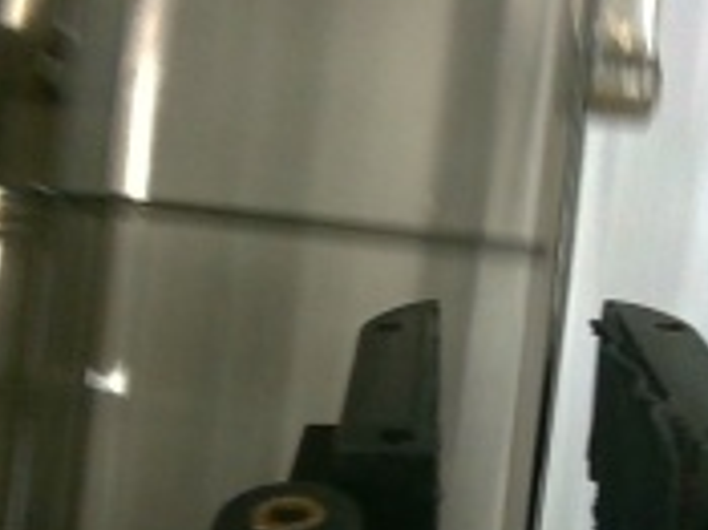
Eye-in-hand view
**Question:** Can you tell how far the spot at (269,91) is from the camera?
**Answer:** about 17.3 cm

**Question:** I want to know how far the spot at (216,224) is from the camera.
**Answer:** about 17.2 cm

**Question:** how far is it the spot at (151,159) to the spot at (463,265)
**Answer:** about 6.4 cm

